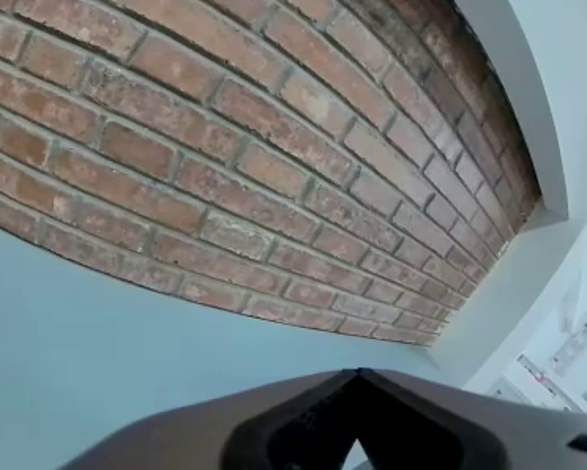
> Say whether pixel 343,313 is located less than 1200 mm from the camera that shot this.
Yes
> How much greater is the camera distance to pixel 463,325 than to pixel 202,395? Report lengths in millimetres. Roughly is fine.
375 mm
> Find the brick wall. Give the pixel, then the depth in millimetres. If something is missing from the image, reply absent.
169,95, 286 mm
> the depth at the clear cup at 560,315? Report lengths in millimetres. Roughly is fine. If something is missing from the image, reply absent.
absent
